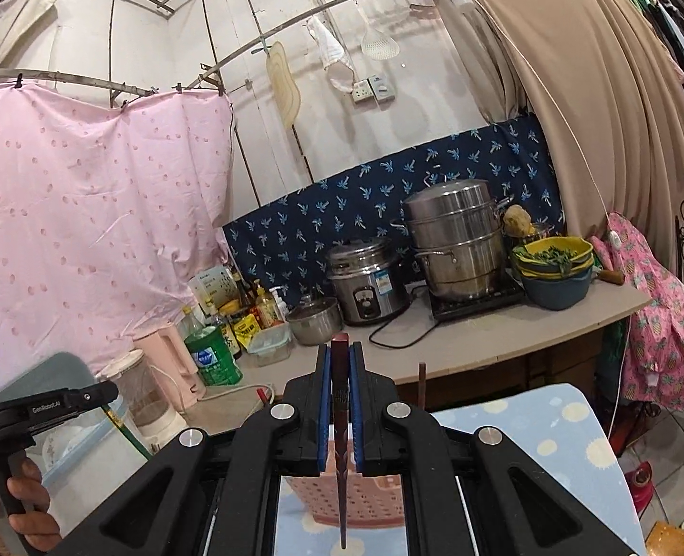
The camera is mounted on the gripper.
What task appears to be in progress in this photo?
A gripper appears to be placing a dark chopstick into, or removing it from, a pink perforated basket.
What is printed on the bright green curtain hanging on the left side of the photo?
The curtain is pink, with small reddish prints.
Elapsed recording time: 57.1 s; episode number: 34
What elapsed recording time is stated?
57.1 s
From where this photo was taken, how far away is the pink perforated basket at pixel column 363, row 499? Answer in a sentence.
I'd say 0.298 m.
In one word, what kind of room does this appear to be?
Kitchen
